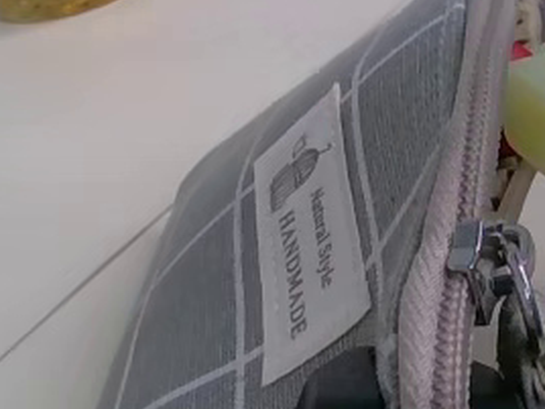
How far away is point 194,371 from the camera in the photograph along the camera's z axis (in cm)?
14.1

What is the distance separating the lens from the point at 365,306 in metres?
0.109

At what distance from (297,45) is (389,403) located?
1.086 feet

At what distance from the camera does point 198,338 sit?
0.147m

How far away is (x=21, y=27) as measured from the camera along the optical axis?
502mm

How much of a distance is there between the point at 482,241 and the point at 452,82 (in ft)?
0.134

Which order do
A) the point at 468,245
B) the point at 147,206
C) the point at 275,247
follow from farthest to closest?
the point at 147,206 > the point at 275,247 > the point at 468,245

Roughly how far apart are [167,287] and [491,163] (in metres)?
0.099

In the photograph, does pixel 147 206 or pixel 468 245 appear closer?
pixel 468 245

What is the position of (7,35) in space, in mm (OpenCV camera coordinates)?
(-155, -97, 495)

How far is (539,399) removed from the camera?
0.252ft

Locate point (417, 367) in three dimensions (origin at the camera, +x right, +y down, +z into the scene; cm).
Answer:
(1.3, 1.4, 6.9)

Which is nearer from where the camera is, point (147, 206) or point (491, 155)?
point (491, 155)

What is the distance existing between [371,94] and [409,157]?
0.027 meters

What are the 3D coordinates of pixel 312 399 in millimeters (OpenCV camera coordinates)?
(4, 18, 73)

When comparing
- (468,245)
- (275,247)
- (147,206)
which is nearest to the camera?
(468,245)

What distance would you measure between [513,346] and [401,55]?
7.2 centimetres

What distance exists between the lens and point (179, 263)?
7.06 inches

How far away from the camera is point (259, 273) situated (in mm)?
142

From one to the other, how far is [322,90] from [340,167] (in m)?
0.031

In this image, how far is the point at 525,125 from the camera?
0.372 feet

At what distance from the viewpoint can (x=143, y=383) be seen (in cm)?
15.6
